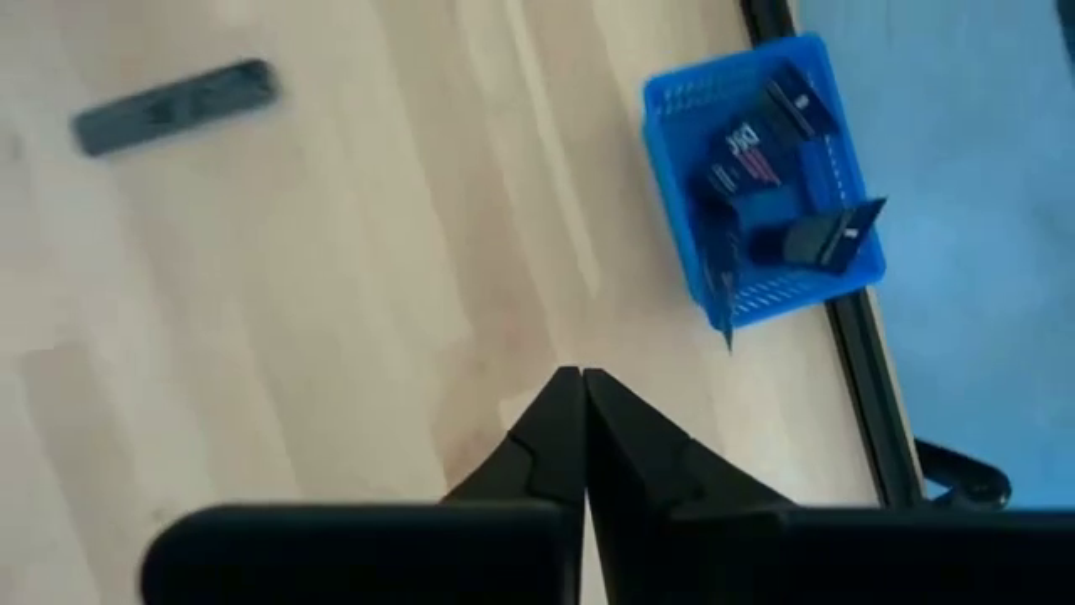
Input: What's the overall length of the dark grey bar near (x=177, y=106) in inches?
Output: Best guess, 5.0 inches.
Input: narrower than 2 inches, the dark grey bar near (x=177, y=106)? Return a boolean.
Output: true
